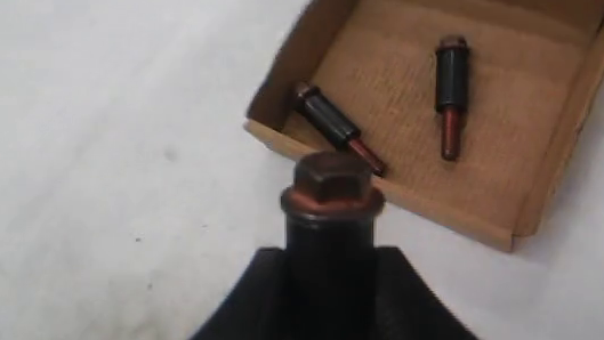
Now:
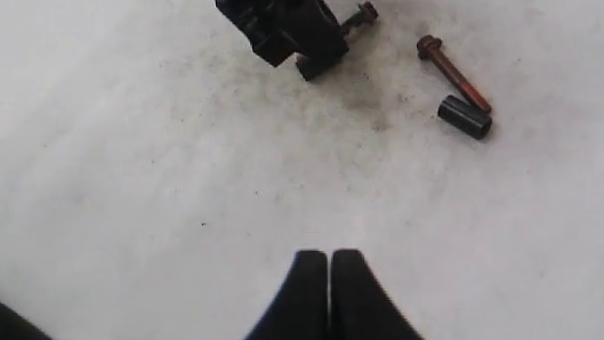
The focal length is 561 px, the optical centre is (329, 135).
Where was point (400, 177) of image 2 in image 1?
out of view
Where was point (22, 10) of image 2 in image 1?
out of view
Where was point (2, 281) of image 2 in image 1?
out of view
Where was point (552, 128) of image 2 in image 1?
out of view
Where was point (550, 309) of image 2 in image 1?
out of view
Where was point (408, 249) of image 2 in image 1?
out of view
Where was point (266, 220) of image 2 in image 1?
out of view
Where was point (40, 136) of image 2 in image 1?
out of view
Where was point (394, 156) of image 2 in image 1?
out of view
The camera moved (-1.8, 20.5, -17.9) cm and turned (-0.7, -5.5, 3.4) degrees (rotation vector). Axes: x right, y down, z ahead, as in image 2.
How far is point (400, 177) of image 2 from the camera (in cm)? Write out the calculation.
Match in image 1: out of view, so can't triangulate
Depth ≈ 39.1 cm
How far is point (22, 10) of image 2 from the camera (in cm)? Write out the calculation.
Match in image 1: out of view, so can't triangulate
Depth ≈ 59.1 cm
